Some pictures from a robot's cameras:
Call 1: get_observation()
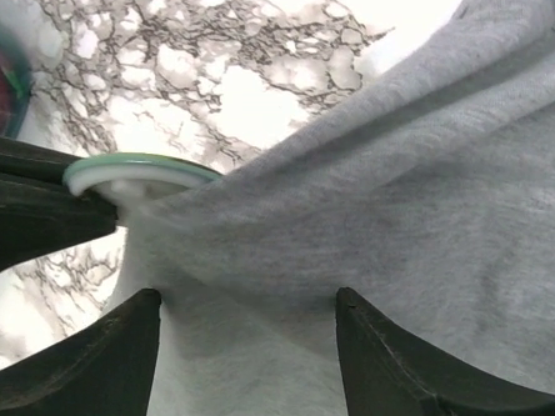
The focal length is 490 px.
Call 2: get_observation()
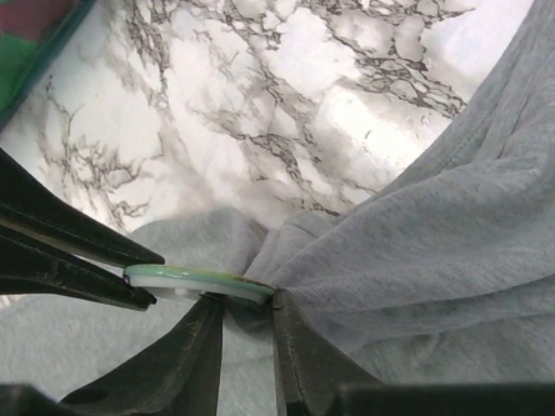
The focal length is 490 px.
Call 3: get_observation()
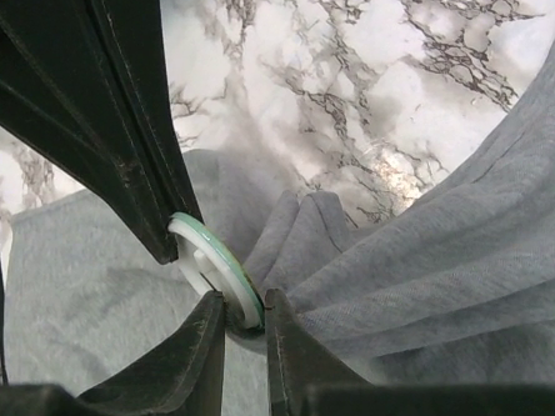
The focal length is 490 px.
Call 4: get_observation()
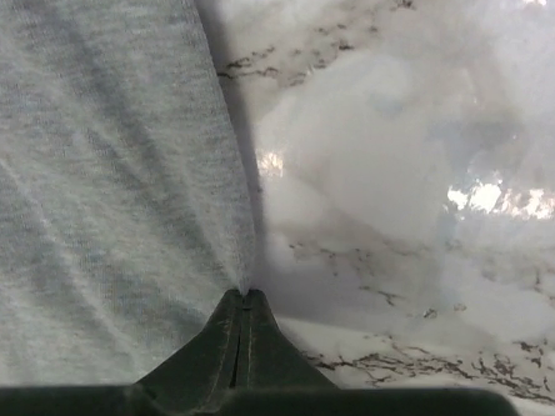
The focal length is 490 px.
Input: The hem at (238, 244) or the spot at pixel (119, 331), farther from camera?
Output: the spot at pixel (119, 331)
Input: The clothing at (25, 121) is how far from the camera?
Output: 13.9 cm
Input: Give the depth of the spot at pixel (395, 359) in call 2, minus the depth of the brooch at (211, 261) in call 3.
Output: 9.8 cm
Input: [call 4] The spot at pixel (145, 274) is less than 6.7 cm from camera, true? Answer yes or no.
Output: no
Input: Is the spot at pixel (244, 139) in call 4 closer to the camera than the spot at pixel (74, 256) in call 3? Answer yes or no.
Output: yes
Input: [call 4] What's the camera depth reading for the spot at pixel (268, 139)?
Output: 12.5 cm
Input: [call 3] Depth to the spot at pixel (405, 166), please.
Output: 27.1 cm
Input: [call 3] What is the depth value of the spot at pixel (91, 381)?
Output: 31.4 cm
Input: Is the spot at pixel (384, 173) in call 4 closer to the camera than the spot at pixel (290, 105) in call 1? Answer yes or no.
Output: yes
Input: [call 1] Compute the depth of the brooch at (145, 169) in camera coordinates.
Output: 10.7 cm
